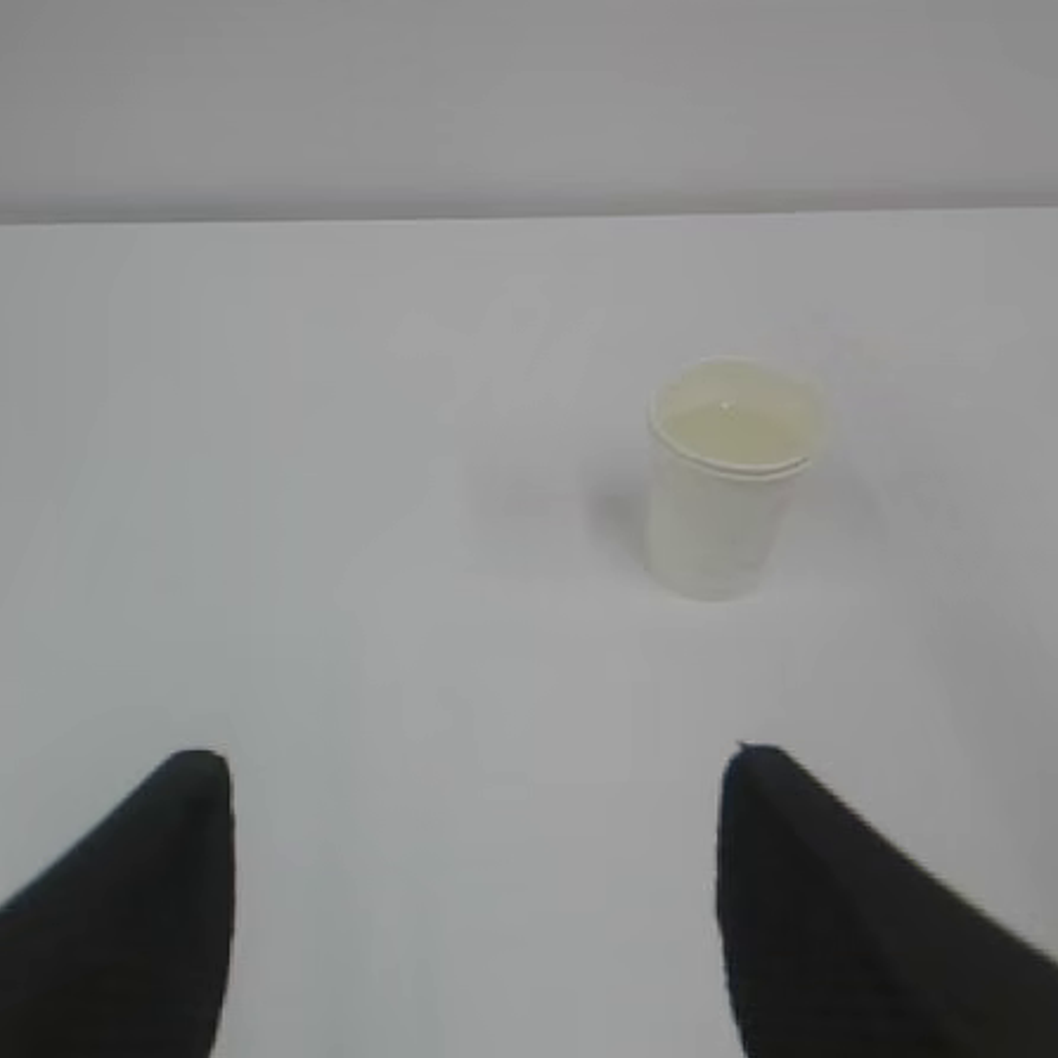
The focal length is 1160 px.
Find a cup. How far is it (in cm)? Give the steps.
Location: (734, 427)
Endpoints: (670, 585), (758, 365)
Span in the image = √((758 - 670)² + (585 - 365)²) = 237 px
True span ≈ 10.0 cm
Depth = focal length · true span / span in the image = 1160 · 10.0 / 237 = 48.9 cm
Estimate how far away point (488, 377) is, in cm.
61.2
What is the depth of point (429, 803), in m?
0.43
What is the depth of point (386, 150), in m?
0.70
